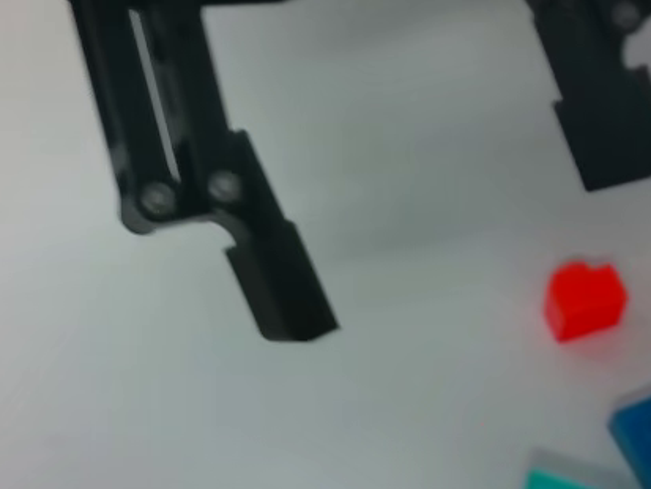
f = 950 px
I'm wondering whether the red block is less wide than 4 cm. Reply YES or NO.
YES
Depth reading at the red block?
21.8 cm
